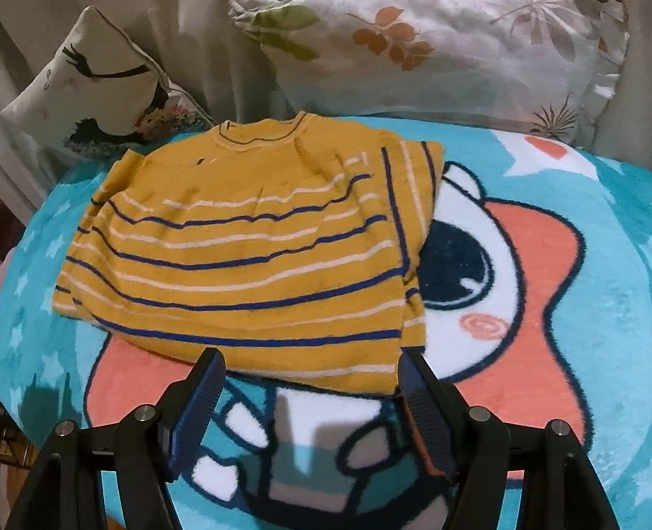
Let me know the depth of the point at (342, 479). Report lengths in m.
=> ~0.154 metres.
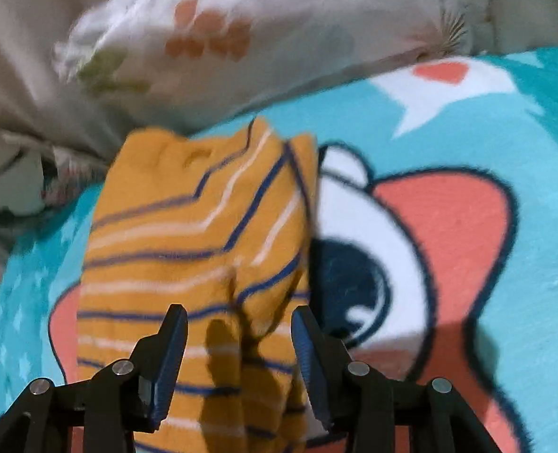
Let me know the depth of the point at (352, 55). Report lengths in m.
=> ~0.236 metres.
